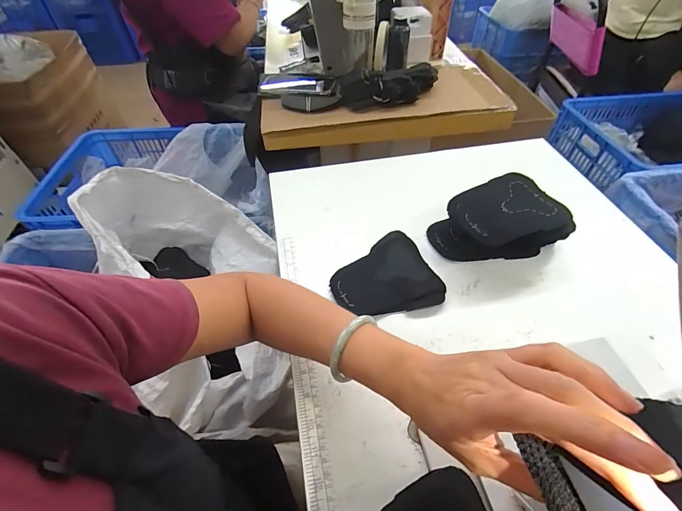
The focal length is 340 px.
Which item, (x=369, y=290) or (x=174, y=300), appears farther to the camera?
(x=369, y=290)

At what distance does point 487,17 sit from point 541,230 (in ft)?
5.535

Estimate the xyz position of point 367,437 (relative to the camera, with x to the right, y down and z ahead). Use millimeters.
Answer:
(26, 181, 335)

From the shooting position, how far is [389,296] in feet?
1.372

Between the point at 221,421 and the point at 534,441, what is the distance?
469 millimetres

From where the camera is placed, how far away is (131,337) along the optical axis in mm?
230

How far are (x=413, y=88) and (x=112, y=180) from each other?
625 mm

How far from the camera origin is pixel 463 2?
7.526 feet

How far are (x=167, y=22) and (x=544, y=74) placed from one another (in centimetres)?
149.5

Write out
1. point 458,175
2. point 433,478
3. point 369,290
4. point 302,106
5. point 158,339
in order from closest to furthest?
1. point 158,339
2. point 433,478
3. point 369,290
4. point 458,175
5. point 302,106

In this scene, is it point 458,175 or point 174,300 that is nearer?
point 174,300

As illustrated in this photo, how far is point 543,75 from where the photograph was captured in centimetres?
148.7

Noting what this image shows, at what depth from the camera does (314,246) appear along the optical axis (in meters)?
0.701

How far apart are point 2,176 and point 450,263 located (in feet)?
6.083

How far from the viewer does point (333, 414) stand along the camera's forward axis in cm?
34.8

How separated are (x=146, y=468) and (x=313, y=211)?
51.7 cm

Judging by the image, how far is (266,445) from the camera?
0.448 meters

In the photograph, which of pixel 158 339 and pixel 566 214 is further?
pixel 566 214

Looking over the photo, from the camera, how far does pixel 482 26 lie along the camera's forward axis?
1642 millimetres

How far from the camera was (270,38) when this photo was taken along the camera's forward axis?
1070 millimetres

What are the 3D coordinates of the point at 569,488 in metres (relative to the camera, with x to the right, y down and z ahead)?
(0.108, 0.110, 0.160)

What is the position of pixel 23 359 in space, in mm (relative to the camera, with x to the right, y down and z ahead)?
(-156, 51, 166)

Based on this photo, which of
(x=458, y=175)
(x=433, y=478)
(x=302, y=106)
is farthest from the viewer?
(x=302, y=106)
